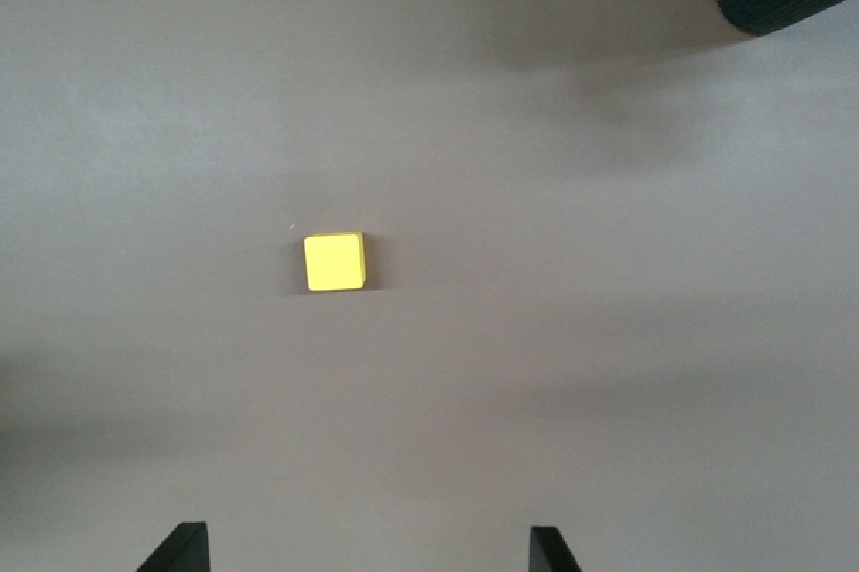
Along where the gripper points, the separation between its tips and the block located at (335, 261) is 35.1 cm.
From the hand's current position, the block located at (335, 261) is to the left.
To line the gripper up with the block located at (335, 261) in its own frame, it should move 5.4 cm left and 9.2 cm up.
